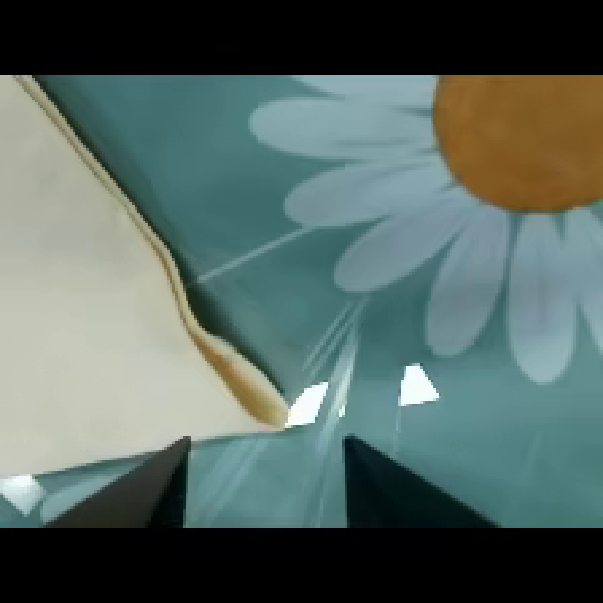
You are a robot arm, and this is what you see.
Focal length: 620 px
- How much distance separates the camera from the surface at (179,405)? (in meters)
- The camera is 0.262m from the surface at (179,405).
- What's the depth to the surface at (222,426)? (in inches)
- Looks like 10.1in.
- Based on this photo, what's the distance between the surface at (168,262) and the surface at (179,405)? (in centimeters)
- Around 7.5cm, point to point.
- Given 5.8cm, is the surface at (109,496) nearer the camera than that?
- No.
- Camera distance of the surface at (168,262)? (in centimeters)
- 21.2cm, roughly.
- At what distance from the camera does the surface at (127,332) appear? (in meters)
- Estimated at 0.246m.
